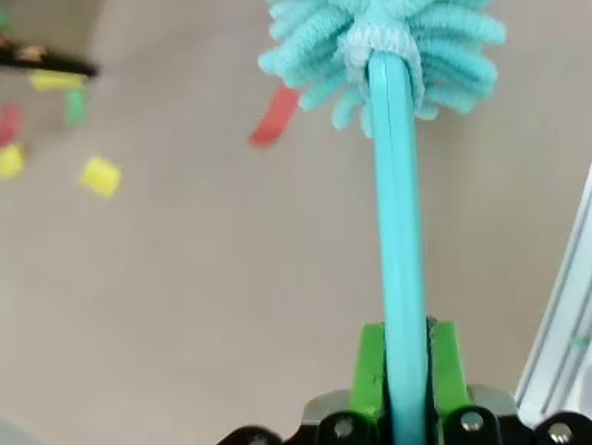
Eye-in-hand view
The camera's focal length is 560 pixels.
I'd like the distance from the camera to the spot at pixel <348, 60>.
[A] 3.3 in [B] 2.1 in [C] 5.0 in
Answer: [C] 5.0 in
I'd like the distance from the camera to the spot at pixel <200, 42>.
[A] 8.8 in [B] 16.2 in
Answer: [B] 16.2 in
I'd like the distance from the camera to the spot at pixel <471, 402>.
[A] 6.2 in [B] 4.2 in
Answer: [B] 4.2 in
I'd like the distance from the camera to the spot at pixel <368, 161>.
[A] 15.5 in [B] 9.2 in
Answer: [A] 15.5 in
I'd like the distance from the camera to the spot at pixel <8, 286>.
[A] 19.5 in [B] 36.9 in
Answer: [A] 19.5 in
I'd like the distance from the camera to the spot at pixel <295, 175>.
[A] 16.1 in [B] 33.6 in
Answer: [A] 16.1 in
